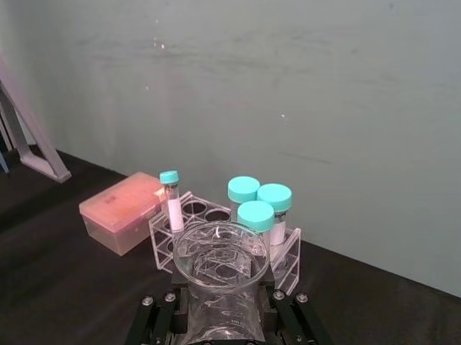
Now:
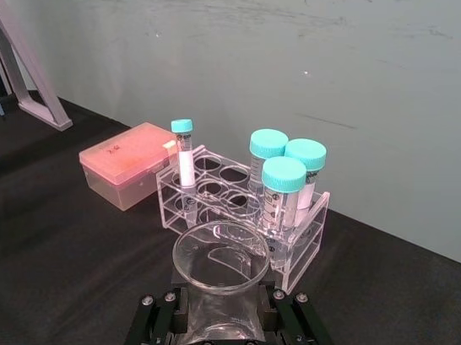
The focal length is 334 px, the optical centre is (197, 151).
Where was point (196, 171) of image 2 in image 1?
[184, 216]
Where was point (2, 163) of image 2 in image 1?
[7, 217]
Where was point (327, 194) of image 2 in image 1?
[298, 230]
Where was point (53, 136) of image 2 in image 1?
[53, 188]
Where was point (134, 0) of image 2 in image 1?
[124, 57]
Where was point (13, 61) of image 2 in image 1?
[15, 121]
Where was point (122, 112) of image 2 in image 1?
[116, 161]
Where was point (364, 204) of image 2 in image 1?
[349, 234]
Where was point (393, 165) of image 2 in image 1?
[370, 196]
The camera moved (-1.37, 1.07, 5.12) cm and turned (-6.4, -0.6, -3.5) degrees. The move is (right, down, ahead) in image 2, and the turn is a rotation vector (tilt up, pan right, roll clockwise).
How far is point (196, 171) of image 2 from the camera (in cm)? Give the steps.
In image 1: (184, 216)
Lens distortion: small
Corrected for the turn = (184, 216) rotated by (6.4, 0.6, 3.5) degrees = (185, 177)
Disparity in x = 185 − 196 = -11 px
Pixels from centre = 185 − 197 = -12 px
Depth = (focal length × move right − pixels from centre × move ahead) ÷ disparity = (334 × (-1.37) − (-12) × 5.12) ÷ (-11) = (-457.58 − (-61.44)) ÷ (-11) = -396.14 ÷ (-11) = 36.0 cm
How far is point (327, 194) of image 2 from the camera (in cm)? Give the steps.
In image 1: (298, 230)
Lens distortion: small
Corrected for the turn = (298, 230) rotated by (6.4, 0.6, 3.5) degrees = (296, 198)
Disparity in x = 296 − 327 = -31 px
Pixels from centre = 296 − 197 = 99 px
Depth = (focal length × move right − pixels from centre × move ahead) ÷ disparity = (334 × (-1.37) − 99 × 5.12) ÷ (-31) = (-457.58 − 506.88) ÷ (-31) = -964.46 ÷ (-31) = 31.1 cm
